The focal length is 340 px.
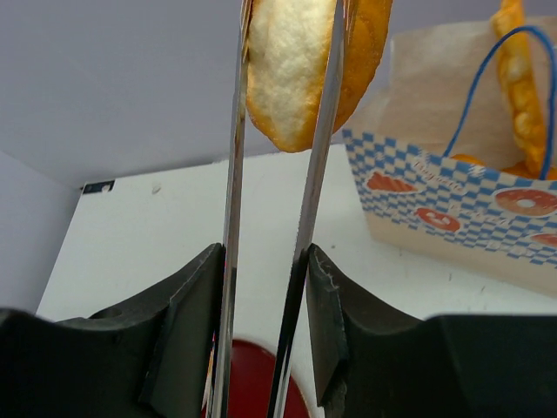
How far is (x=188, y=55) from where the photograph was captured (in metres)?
0.545

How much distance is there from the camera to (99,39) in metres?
0.530

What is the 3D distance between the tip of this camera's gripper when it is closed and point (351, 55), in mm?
95

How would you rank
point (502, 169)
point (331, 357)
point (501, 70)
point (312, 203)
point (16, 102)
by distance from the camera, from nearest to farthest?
point (331, 357), point (312, 203), point (501, 70), point (502, 169), point (16, 102)

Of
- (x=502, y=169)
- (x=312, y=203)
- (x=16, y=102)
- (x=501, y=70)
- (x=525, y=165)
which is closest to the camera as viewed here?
(x=312, y=203)

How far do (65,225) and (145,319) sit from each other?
1.046 meters

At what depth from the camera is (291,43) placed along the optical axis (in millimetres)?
146

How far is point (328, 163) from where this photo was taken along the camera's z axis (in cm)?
68.6

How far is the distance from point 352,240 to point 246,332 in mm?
244

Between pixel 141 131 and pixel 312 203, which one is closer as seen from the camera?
pixel 312 203

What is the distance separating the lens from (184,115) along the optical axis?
2.215 ft

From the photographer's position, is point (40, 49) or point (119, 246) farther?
point (119, 246)

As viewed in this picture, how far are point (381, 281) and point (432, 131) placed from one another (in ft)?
0.790

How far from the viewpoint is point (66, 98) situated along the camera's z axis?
654mm

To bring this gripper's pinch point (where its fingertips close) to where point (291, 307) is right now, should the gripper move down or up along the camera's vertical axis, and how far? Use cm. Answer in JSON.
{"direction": "down", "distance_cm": 2.3}

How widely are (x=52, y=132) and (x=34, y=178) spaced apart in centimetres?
20.5

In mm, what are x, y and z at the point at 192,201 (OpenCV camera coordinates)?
(-195, -29, 773)

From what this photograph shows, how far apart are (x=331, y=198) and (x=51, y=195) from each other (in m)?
0.764

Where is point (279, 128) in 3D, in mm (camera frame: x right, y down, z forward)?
(0, -38, 152)

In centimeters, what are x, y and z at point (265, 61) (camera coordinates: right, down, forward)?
(-0.6, -6.7, 14.9)

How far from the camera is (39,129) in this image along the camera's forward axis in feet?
2.436

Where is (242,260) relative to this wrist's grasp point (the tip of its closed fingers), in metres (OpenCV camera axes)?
(-0.064, 0.073, 0.509)

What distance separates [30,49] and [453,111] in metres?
0.664

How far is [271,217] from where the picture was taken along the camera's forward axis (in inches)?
26.69

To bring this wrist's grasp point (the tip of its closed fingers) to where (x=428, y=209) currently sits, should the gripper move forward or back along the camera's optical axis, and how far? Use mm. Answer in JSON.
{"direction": "forward", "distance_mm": 237}

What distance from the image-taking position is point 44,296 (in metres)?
0.816

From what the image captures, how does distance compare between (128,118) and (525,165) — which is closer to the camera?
(525,165)
